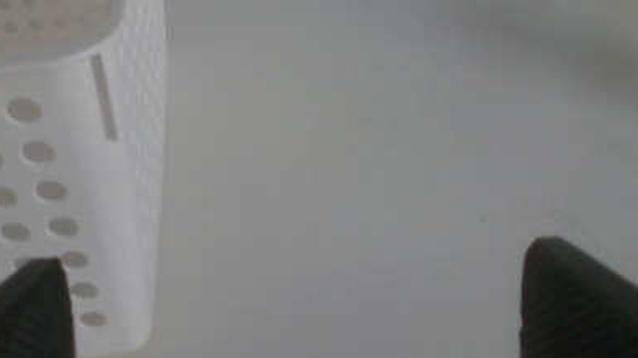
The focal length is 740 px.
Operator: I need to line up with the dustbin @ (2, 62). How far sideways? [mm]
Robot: Approximately 76mm left.
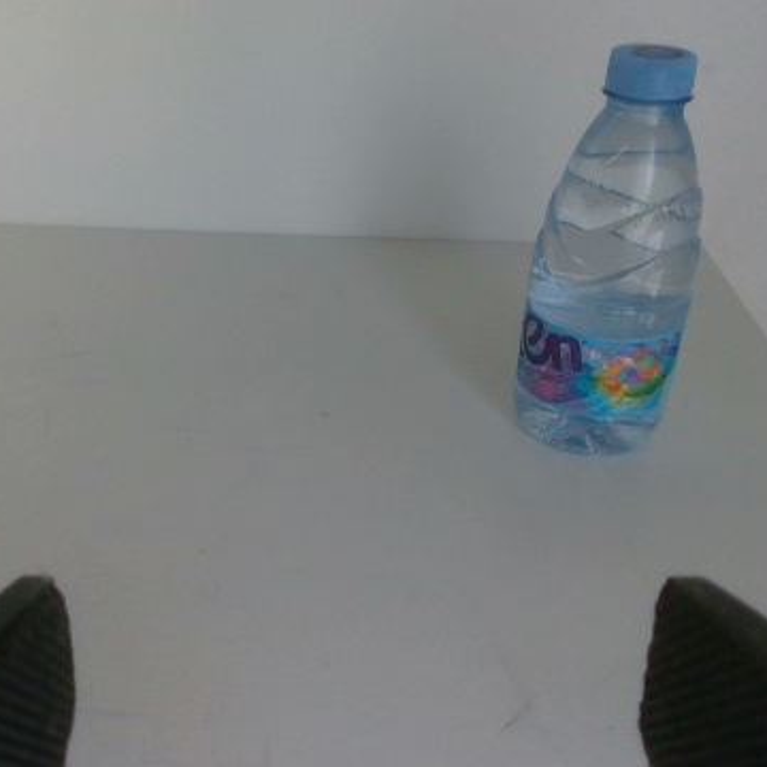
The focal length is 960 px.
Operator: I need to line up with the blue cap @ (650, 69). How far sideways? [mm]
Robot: Approximately 112mm right.
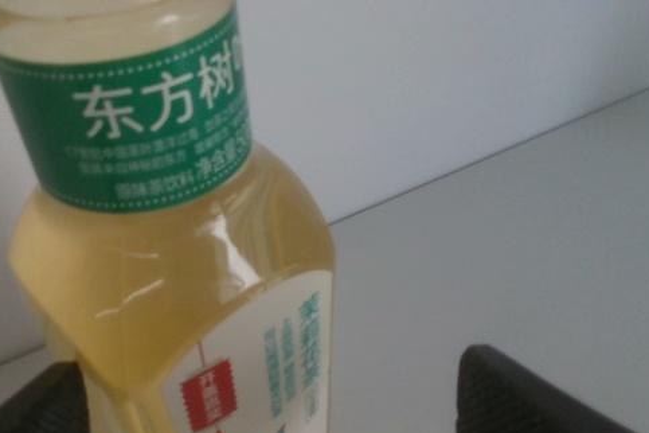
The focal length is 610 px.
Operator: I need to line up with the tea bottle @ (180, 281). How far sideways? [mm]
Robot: Approximately 18mm left.
